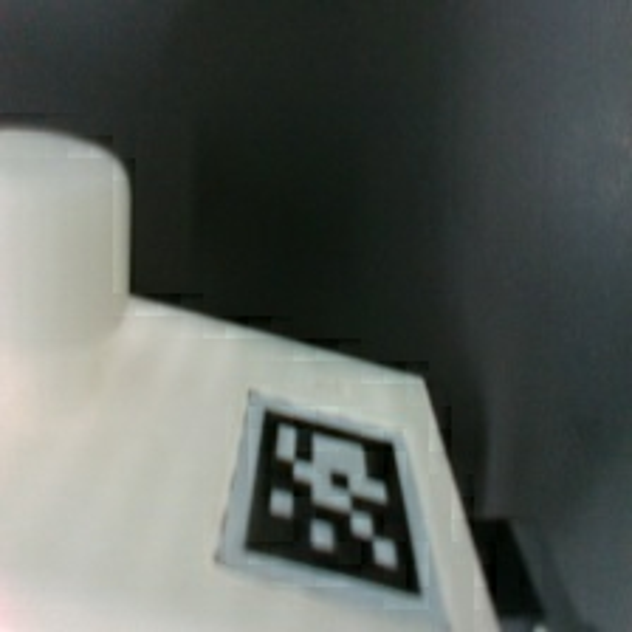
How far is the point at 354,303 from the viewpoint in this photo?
8.0 centimetres

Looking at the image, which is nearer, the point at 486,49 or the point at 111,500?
the point at 111,500

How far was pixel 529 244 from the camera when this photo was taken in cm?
7.8

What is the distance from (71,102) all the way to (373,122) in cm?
5.0

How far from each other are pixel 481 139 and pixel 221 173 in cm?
4.4

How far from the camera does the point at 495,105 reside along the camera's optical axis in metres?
0.074

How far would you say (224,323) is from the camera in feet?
0.267

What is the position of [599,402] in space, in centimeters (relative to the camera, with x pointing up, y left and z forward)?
(-1.0, -5.2, 8.3)

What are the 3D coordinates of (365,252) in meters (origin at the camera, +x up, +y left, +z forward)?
(0.006, -0.008, 0.079)

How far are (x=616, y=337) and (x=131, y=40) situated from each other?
0.089 meters

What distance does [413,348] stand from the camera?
8.2 cm

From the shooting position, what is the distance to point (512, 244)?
78 mm

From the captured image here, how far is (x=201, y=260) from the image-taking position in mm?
79

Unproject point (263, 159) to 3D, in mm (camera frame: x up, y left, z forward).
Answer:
(15, 10, 76)

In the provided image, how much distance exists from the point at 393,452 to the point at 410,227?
23 millimetres

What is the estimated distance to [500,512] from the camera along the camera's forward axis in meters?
0.088

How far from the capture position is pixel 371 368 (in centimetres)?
8.2

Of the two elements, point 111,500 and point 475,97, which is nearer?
point 111,500

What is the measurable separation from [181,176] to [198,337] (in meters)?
0.016

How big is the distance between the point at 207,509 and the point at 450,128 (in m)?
0.051
